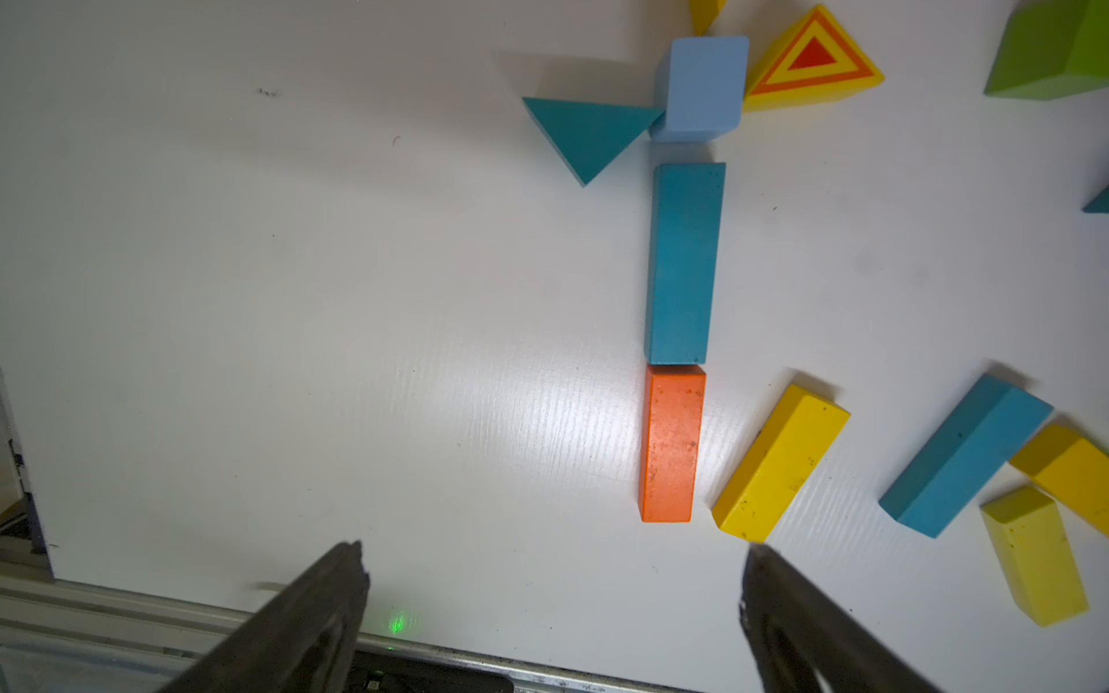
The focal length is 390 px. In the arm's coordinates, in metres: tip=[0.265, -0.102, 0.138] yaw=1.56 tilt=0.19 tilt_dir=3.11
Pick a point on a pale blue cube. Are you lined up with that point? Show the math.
Pale blue cube: at (700, 88)
Spot straight below the gripper: (553, 374)
Gap right in the picture: about 0.058 m
Gap up in the picture: about 0.124 m
Picture right, in the arm's axes = (cos(yaw), sin(yaw)) = (cos(1.56), sin(1.56)) = (0.011, 1.000)
Picture up, in the arm's axes = (-sin(yaw), cos(yaw)) = (-1.000, 0.011)
Move = gap right * picture right + gap up * picture up = 0.058 * (0.011, 1.000) + 0.124 * (-1.000, 0.011) = (-0.123, 0.059) m
Target = tip + move = (0.265, -0.102) + (-0.123, 0.059) = (0.142, -0.043) m
Length of the move = sqrt((-0.123)^2 + 0.059^2) = 0.136 m
Lined up (within 0.02 m)? 0.136 >= 0.02, so no
